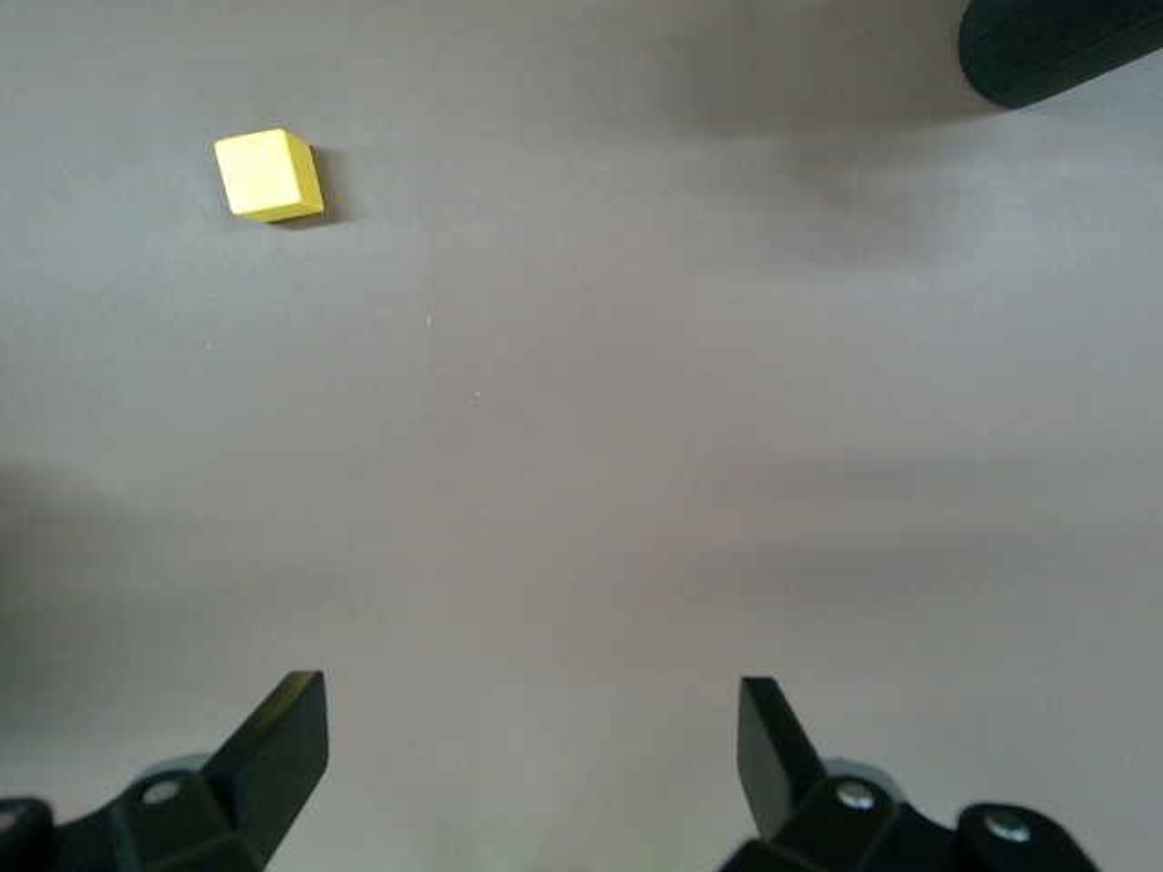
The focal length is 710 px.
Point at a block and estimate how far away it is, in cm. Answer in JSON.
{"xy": [268, 164], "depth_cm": 47.2}
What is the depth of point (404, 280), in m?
0.54
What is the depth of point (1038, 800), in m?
0.64
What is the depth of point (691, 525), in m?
0.58
